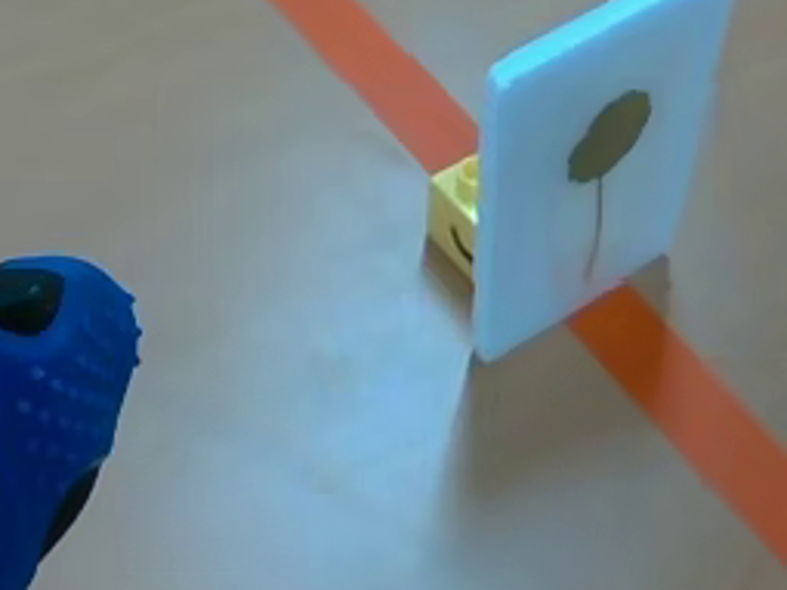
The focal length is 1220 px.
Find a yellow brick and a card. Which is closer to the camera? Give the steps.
Yellow brick: at (452, 217), depth ≈ 26.5 cm
Card: at (606, 152), depth ≈ 22.9 cm
Comparison: 22.9 < 26.5
Closer: card
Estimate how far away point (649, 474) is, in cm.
24.7
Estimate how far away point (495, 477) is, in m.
0.24
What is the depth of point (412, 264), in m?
0.27
